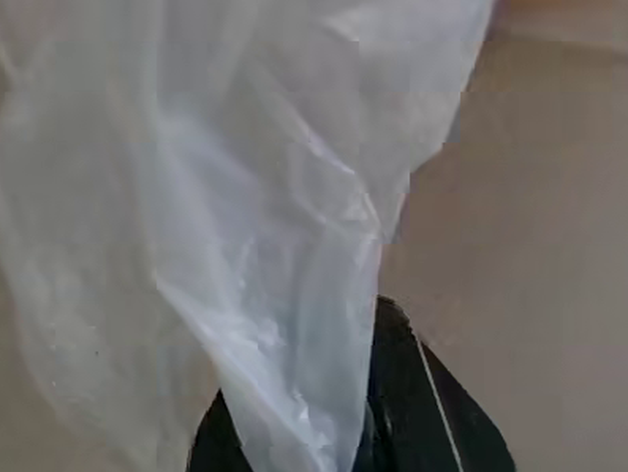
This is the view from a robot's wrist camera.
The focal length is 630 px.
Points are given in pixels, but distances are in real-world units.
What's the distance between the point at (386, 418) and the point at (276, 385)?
That's roughly 1.3 centimeters.
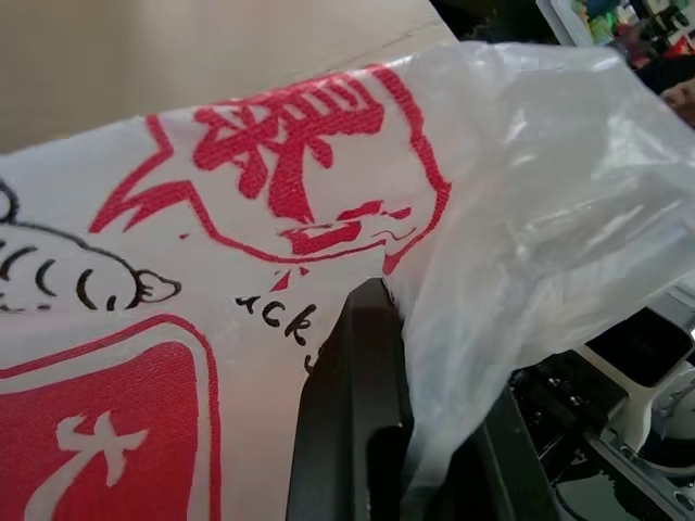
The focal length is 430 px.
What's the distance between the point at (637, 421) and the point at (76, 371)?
That's roughly 17.8 centimeters.
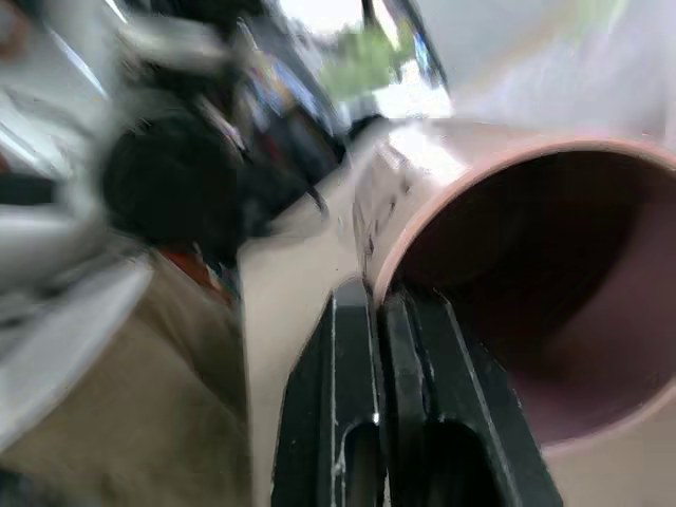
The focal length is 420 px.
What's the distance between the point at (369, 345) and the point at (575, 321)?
That's roughly 6.6 centimeters.
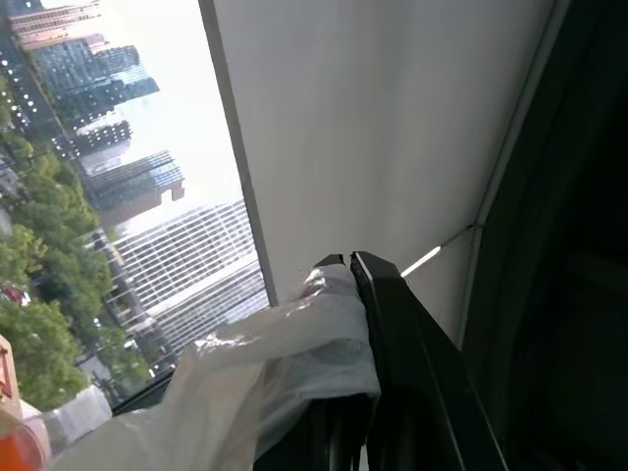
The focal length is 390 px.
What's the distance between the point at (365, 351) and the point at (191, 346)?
That's roughly 3.2 centimeters.
